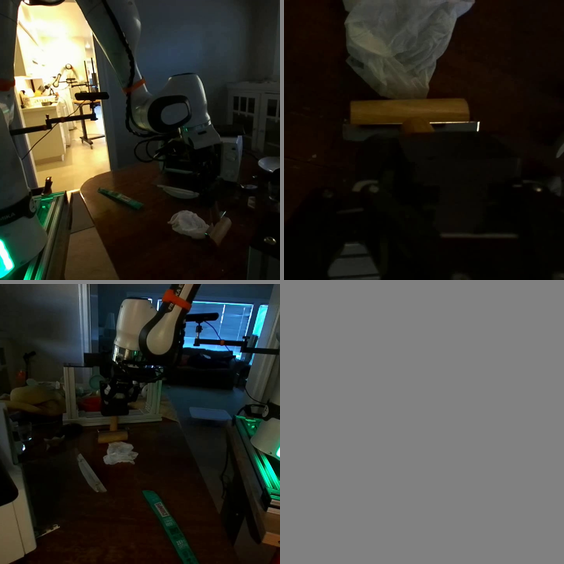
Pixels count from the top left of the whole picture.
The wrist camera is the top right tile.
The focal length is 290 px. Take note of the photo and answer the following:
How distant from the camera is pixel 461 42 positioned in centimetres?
28.4

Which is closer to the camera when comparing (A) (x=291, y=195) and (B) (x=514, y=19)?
(B) (x=514, y=19)

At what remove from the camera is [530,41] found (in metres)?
0.301

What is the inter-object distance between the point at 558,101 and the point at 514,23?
112 millimetres

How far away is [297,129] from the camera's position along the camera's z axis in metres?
0.287

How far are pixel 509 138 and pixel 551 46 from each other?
11.0cm

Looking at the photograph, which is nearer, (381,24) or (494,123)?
(381,24)

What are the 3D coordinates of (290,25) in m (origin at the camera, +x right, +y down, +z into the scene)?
(-0.117, -0.101, 0.238)

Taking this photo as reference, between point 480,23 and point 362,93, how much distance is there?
13.2cm

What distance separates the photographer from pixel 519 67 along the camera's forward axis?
1.026 feet

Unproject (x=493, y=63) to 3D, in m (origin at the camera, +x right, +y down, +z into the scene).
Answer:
(0.069, -0.078, 0.304)

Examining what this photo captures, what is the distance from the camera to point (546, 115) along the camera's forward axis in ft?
1.156

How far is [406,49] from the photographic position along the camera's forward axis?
26.5 centimetres

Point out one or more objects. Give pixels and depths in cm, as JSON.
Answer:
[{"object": "crumpled white sheet", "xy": [402, 42], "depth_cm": 26.1}]

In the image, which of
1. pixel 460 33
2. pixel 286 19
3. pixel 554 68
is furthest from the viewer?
pixel 554 68

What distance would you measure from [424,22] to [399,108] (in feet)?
0.281

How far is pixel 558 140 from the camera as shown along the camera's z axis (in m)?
0.361

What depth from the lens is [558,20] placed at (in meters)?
0.297
